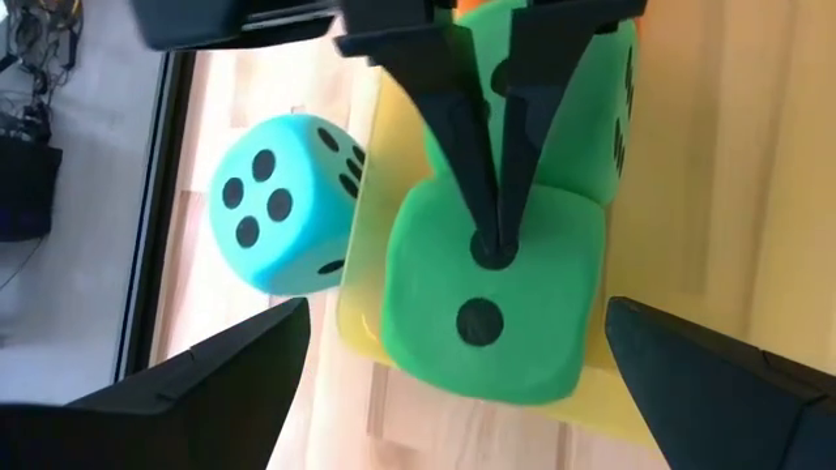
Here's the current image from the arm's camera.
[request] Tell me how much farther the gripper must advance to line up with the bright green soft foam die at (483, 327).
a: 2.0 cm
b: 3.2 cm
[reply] b
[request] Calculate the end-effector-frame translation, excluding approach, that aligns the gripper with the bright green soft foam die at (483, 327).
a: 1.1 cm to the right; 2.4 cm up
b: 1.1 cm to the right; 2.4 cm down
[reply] b
